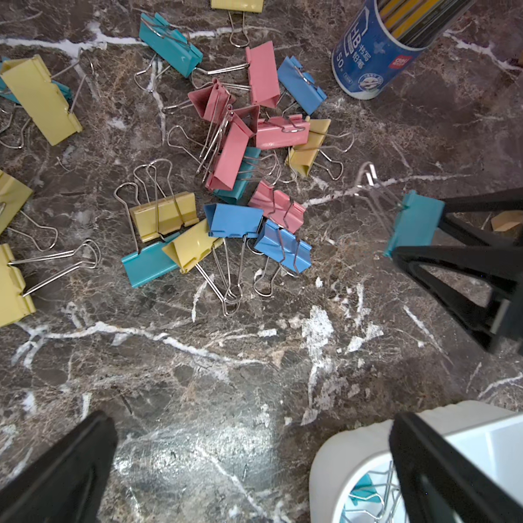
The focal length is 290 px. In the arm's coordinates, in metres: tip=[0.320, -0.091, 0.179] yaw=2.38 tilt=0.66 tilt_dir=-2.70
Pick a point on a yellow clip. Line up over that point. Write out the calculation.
Yellow clip: at (25, 75)
Spot straight below the gripper: (202, 349)
Gap right in the picture ≈ -0.124 m
Gap up in the picture ≈ 0.179 m
Picture right, in the arm's axes = (cos(yaw), sin(yaw)) = (cos(2.38), sin(2.38)) = (-0.724, 0.690)
Picture up, in the arm's axes = (-sin(yaw), cos(yaw)) = (-0.690, -0.724)
Move = gap right * picture right + gap up * picture up = -0.124 * (-0.724, 0.690) + 0.179 * (-0.690, -0.724) = (-0.034, -0.215) m
New position = tip + move = (0.320, -0.091) + (-0.034, -0.215) = (0.286, -0.306) m
Length of the move = sqrt((-0.034)^2 + (-0.215)^2) = 0.218 m
Lined up before moving (within 0.02 m)? 0.218 >= 0.02, so no
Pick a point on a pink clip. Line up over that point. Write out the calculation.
Pink clip: at (263, 77)
Spot straight below the gripper: (202, 349)
Gap right in the picture ≈ 0.050 m
Gap up in the picture ≈ 0.233 m
Picture right, in the arm's axes = (cos(yaw), sin(yaw)) = (cos(2.38), sin(2.38)) = (-0.724, 0.690)
Picture up, in the arm's axes = (-sin(yaw), cos(yaw)) = (-0.690, -0.724)
Move = gap right * picture right + gap up * picture up = 0.050 * (-0.724, 0.690) + 0.233 * (-0.690, -0.724) = (-0.197, -0.134) m
New position = tip + move = (0.320, -0.091) + (-0.197, -0.134) = (0.123, -0.225) m
Length of the move = sqrt((-0.197)^2 + (-0.134)^2) = 0.238 m
Lined up before moving (within 0.02 m)? 0.238 >= 0.02, so no
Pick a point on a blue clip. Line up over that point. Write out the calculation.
Blue clip: at (295, 79)
Spot straight below the gripper: (202, 349)
Gap right in the picture ≈ 0.083 m
Gap up in the picture ≈ 0.238 m
Picture right, in the arm's axes = (cos(yaw), sin(yaw)) = (cos(2.38), sin(2.38)) = (-0.724, 0.690)
Picture up, in the arm's axes = (-sin(yaw), cos(yaw)) = (-0.690, -0.724)
Move = gap right * picture right + gap up * picture up = 0.083 * (-0.724, 0.690) + 0.238 * (-0.690, -0.724) = (-0.224, -0.115) m
New position = tip + move = (0.320, -0.091) + (-0.224, -0.115) = (0.096, -0.206) m
Length of the move = sqrt((-0.224)^2 + (-0.115)^2) = 0.252 m
Lined up before moving (within 0.02 m)? 0.252 >= 0.02, so no
